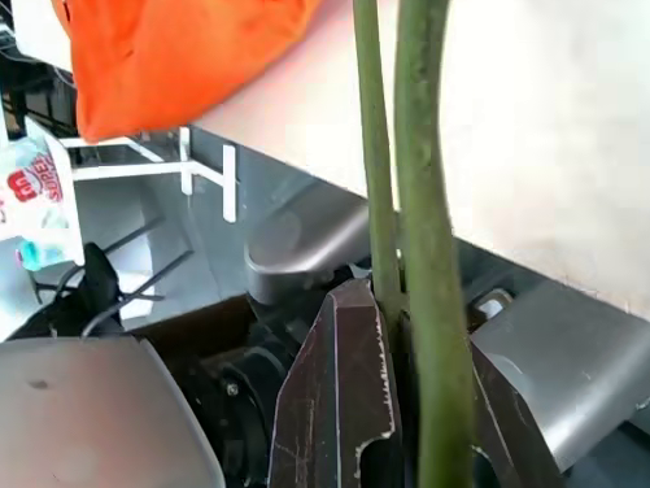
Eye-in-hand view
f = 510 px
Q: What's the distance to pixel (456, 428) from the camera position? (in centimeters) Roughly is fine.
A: 6 cm
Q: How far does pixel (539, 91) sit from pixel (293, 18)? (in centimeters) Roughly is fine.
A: 11 cm
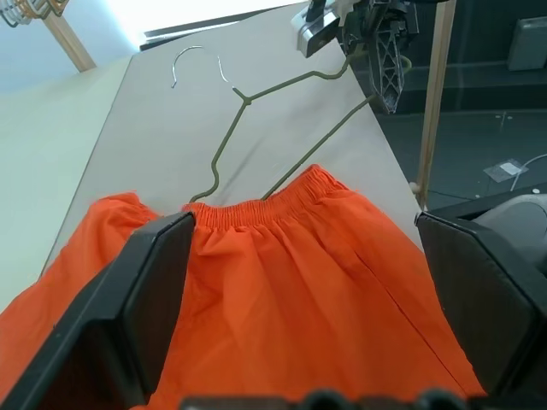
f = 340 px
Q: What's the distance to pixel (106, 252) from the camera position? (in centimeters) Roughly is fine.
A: 28 cm
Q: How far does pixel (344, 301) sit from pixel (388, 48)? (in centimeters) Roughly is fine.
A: 24 cm
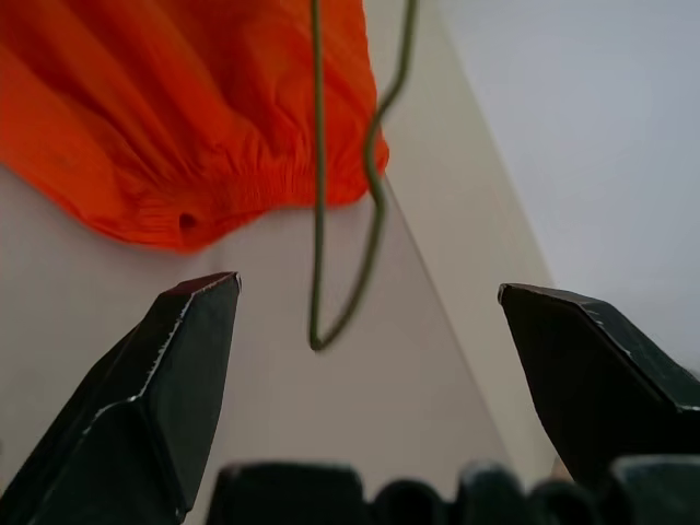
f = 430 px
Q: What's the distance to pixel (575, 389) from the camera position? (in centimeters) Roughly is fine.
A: 7 cm
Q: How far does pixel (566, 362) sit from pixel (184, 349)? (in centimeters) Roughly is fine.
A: 7 cm
